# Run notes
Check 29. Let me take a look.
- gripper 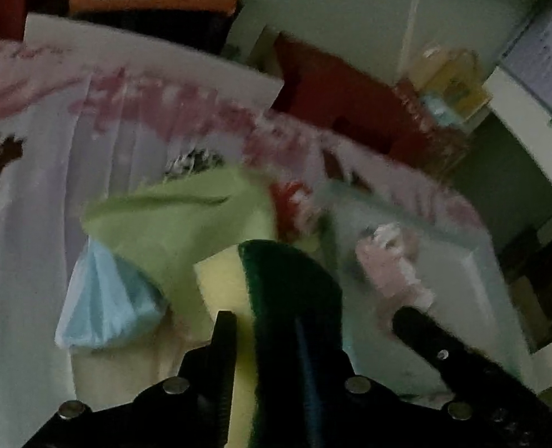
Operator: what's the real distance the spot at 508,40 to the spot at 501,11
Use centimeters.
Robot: 9.6 centimeters
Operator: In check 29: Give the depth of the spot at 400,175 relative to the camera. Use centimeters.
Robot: 56.1 centimeters
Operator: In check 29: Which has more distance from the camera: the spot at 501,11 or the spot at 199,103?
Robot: the spot at 501,11
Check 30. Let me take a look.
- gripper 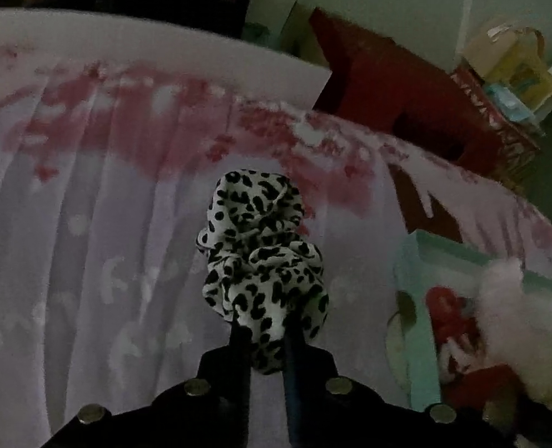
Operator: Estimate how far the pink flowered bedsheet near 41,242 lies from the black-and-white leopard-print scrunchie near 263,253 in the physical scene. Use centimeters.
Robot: 12.1 centimeters
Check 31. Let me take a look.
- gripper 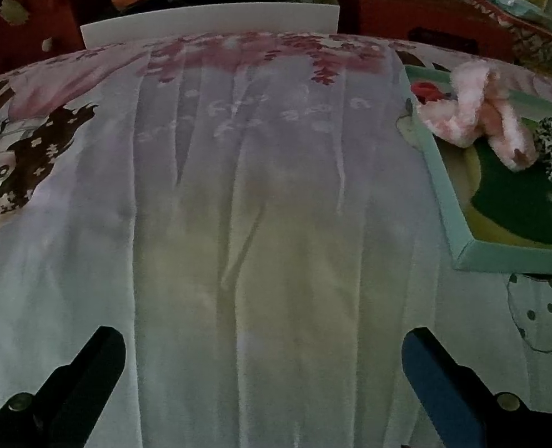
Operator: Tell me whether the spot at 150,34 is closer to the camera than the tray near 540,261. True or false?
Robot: false
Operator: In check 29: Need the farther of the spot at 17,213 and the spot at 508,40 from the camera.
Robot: the spot at 508,40
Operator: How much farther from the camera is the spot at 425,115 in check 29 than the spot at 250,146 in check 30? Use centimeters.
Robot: 46.1 centimeters
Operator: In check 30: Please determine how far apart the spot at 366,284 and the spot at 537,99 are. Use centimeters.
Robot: 73.0 centimeters
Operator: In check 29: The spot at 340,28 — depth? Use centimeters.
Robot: 71.4 centimeters
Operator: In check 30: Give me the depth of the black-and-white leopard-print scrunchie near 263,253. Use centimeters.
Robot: 14.2 centimeters
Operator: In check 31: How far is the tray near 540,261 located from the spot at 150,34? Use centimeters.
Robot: 55.6 centimeters
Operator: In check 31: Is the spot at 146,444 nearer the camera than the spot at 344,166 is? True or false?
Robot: true
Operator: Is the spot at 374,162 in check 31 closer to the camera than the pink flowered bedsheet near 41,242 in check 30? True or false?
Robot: false
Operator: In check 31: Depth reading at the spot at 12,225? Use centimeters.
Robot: 20.7 centimeters
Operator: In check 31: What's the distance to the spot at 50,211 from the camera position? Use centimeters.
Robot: 21.6 centimeters
